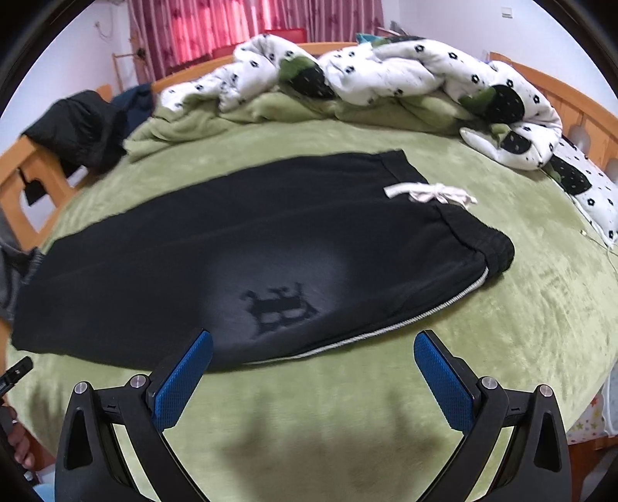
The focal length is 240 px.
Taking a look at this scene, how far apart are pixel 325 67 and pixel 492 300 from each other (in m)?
0.682

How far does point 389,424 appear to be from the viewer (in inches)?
5.90

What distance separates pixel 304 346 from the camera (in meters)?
0.187

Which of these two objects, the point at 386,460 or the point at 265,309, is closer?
the point at 386,460

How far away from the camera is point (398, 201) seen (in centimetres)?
27.1

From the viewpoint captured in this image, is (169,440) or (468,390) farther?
(169,440)

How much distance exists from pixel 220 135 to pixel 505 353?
779 mm

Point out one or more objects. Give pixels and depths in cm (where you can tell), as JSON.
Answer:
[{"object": "pale piping", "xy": [386, 328], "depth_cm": 18.3}, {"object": "white drawstring", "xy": [429, 195], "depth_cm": 29.0}, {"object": "patterned quilt", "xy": [386, 70], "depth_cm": 40.4}, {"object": "green bed cover", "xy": [522, 317]}]

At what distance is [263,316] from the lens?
8.28 inches

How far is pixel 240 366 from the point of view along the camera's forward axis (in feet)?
0.627

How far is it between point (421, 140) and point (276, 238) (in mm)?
468

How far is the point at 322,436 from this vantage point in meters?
0.149

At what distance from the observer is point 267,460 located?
136 mm

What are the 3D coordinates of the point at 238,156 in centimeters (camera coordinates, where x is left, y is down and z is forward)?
(16.4, -23.5, 46.7)

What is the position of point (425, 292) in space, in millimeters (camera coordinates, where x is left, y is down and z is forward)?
(-94, 24, 183)

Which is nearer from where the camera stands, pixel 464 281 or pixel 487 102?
pixel 464 281

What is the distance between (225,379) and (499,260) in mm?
289

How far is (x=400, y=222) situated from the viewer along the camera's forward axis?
0.256 m
